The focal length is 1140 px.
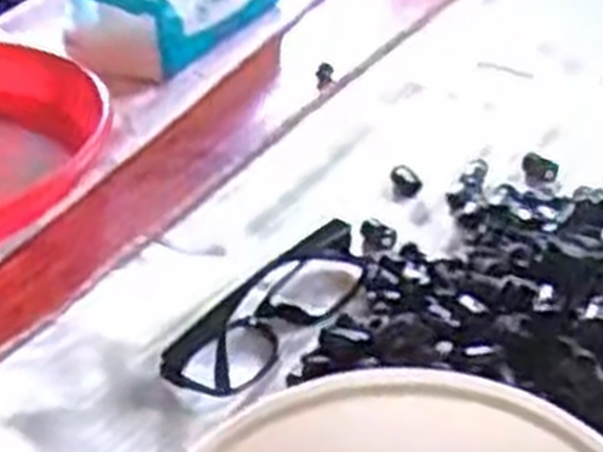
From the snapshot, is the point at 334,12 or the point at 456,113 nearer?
the point at 456,113

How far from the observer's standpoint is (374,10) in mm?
879

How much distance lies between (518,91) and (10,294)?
1.146 feet

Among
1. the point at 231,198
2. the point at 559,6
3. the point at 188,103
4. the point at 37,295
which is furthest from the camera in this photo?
the point at 559,6

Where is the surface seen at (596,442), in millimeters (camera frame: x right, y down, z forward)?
(95, 70, 368)

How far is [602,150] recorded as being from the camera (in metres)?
0.68

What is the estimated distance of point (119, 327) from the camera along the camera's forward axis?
1.773 feet

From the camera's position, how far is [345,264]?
0.59 meters

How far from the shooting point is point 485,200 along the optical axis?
63.0 cm

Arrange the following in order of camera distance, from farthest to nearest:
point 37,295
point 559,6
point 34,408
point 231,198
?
point 559,6 → point 231,198 → point 37,295 → point 34,408

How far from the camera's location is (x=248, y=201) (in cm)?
65.4

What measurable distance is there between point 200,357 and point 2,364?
99 mm

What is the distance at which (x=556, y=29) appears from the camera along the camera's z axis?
2.705ft

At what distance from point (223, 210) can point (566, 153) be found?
0.664 ft

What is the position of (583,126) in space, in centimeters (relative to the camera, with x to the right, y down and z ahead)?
(16.9, -6.0, 70.3)

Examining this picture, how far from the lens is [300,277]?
0.58 meters

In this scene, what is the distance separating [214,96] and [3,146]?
0.486 ft

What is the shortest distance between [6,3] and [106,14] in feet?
0.59

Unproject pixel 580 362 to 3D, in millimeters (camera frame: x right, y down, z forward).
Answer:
(106, 52, 437)

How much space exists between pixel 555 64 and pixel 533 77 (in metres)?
0.03

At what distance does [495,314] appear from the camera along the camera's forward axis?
1.607ft
